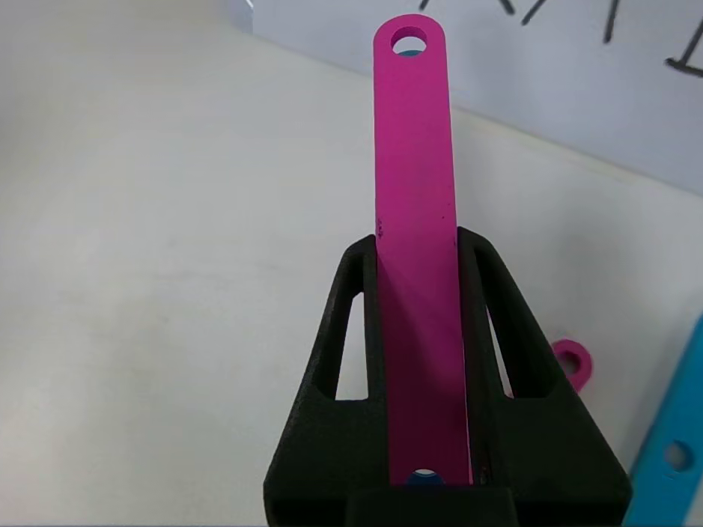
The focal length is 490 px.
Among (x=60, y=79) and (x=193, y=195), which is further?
(x=60, y=79)

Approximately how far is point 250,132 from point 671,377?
0.207 metres

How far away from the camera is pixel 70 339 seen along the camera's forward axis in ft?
0.715

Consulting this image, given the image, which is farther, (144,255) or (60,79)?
(60,79)

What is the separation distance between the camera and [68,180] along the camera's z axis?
0.812 feet

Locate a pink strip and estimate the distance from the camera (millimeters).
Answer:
(412, 182), 126 millimeters

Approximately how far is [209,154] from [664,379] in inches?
8.50

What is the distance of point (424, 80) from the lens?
0.130 metres

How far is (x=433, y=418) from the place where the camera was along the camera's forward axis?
11.7 centimetres

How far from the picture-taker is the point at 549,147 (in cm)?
20.8

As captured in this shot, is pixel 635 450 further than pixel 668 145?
No

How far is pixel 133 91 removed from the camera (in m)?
0.259

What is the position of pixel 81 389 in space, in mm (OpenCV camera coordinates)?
(-113, 53, 209)

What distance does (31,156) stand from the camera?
257 millimetres

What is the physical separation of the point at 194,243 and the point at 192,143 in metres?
0.053

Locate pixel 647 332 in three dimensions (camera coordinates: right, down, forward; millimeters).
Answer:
(112, 26, 176)

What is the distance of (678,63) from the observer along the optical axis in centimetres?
17.4

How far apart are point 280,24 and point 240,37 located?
26 mm
